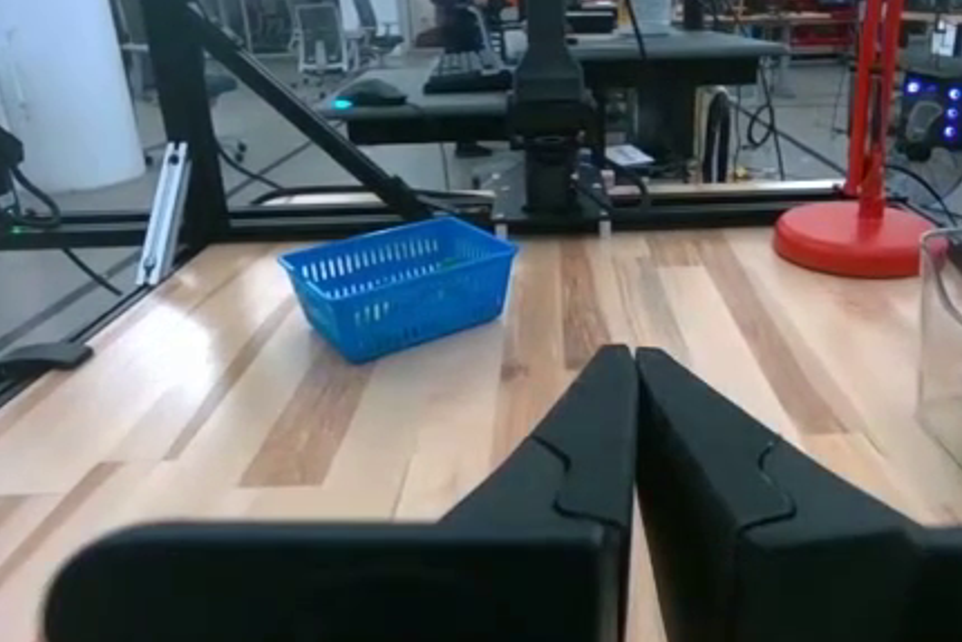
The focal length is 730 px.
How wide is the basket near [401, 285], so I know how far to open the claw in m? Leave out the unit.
0.152

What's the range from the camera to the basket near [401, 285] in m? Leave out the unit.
0.496

